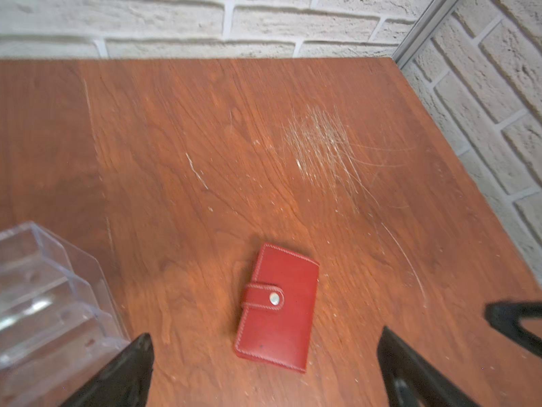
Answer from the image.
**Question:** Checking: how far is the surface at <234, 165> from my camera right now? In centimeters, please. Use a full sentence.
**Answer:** The range from the camera to the surface at <234, 165> is 30.3 cm.

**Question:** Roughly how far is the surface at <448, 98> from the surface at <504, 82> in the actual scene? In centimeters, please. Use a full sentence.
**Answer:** The surface at <448, 98> and the surface at <504, 82> sit about 8.7 cm from each other.

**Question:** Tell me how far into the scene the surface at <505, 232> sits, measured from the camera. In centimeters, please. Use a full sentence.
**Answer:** In camera coordinates, the surface at <505, 232> has a depth of 41.4 cm.

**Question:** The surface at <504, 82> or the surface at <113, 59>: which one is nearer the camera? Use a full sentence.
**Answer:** Comparing how far the surface at <504, 82> and the surface at <113, 59> are from the camera, the nearer is the surface at <113, 59>.

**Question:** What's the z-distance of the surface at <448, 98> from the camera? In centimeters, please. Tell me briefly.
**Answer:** The scene depth at the surface at <448, 98> is 50.0 cm.

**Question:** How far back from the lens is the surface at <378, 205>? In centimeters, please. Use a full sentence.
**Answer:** The distance from the camera to the surface at <378, 205> is 35.0 cm.

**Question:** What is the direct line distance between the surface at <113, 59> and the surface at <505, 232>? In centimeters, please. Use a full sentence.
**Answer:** From the surface at <113, 59> to the surface at <505, 232> it is 68.4 cm.

